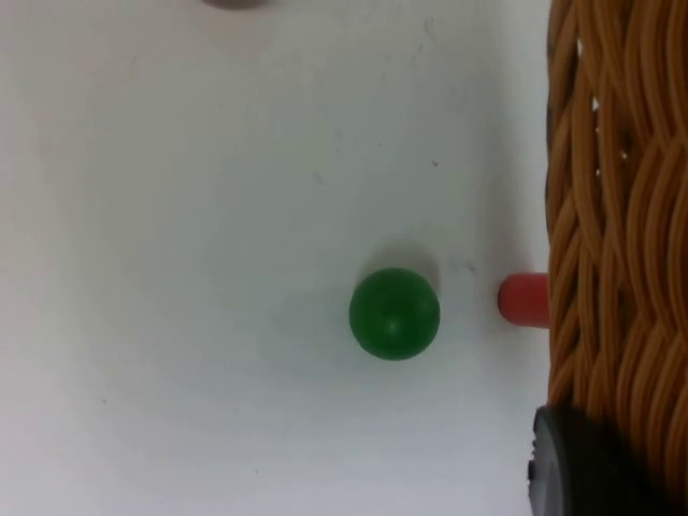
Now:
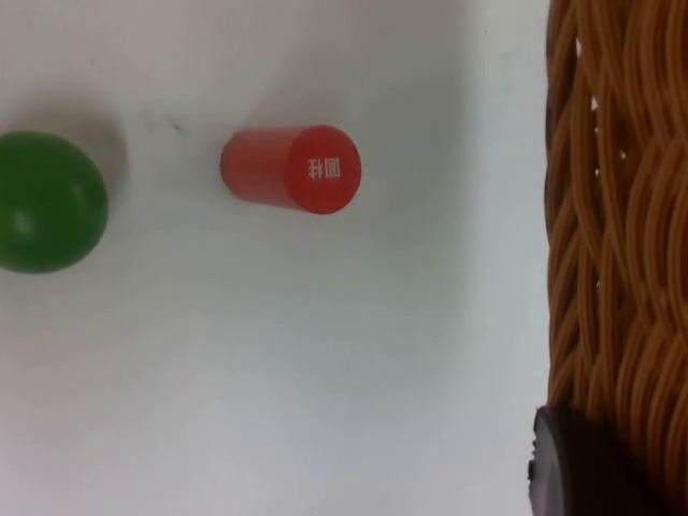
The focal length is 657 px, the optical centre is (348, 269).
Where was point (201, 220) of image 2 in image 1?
[480, 337]
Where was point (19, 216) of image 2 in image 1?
[389, 322]
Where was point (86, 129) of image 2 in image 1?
[414, 267]
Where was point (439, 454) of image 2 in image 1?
out of view
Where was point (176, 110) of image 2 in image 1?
[471, 257]
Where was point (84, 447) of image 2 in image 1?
[386, 497]
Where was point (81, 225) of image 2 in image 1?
[425, 329]
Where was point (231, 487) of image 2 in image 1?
out of view
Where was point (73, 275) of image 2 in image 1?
[394, 366]
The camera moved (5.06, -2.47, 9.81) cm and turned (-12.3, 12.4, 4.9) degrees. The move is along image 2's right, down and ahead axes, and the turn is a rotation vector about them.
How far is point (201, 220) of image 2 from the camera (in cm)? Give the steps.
Same point in image 1: (480, 337)
Lens distortion: small
With the camera's turn undone = (480, 337) rotated by (12.3, -12.4, -4.9) degrees = (335, 190)
Shift in x = 335 − 201 = 134 px
Pixels from centre = 335 − 348 = -13 px
Depth = (focal length × move right − pixels from centre × move ahead) ÷ shift = (657 × 5.06 − (-13) × 9.81) ÷ 134 = (3324.42 − (-127.53)) ÷ 134 = 3451.95 ÷ 134 = 25.8 cm
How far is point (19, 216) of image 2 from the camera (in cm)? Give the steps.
Same point in image 1: (389, 322)
Lens distortion: small
With the camera's turn undone = (389, 322) rotated by (12.3, -12.4, -4.9) degrees = (244, 182)
Shift in x = 244 − 19 = 225 px
Pixels from centre = 244 − 348 = -104 px
Depth = (focal length × move right − pixels from centre × move ahead) ÷ shift = (657 × 5.06 − (-104) × 9.81) ÷ 225 = (3324.42 − (-1020.24)) ÷ 225 = 4344.66 ÷ 225 = 19.3 cm
